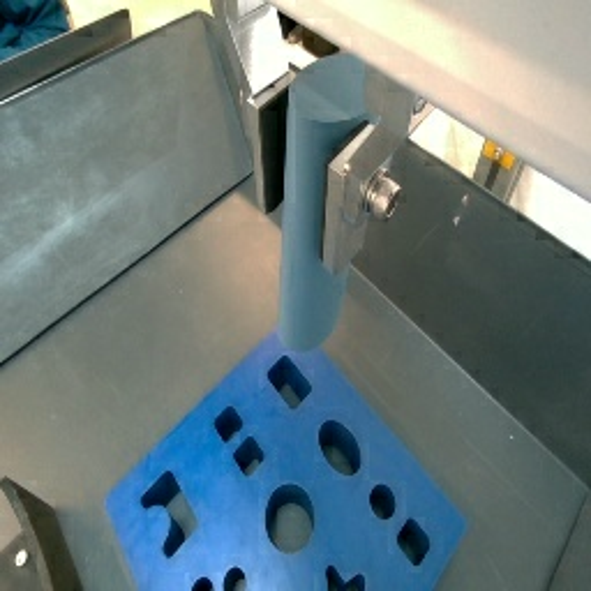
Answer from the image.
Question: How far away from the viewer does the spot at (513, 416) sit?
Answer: Approximately 39.7cm

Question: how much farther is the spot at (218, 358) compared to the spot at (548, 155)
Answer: Approximately 38.2cm

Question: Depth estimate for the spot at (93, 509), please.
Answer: Approximately 36.3cm

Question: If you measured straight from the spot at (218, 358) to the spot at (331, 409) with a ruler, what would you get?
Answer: Approximately 15.7cm

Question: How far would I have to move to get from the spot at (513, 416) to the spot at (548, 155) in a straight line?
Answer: Approximately 41.3cm

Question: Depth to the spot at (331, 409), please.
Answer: Approximately 35.5cm

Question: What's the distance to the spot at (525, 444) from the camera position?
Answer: Approximately 38.4cm

